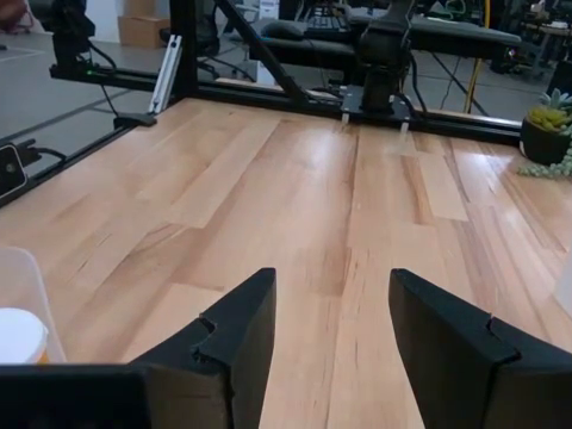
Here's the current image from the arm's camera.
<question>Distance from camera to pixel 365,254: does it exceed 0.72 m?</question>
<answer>no</answer>
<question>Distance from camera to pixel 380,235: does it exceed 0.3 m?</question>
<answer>yes</answer>
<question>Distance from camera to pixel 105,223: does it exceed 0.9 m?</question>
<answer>no</answer>
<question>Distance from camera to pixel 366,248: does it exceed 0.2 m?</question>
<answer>yes</answer>
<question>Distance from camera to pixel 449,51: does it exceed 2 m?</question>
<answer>no</answer>
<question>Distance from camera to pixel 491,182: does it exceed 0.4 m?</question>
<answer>yes</answer>
